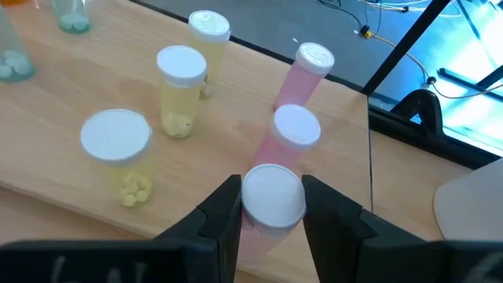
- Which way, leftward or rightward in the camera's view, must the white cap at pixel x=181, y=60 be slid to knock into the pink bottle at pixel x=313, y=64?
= rightward
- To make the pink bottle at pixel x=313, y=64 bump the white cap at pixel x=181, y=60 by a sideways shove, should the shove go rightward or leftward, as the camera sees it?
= leftward
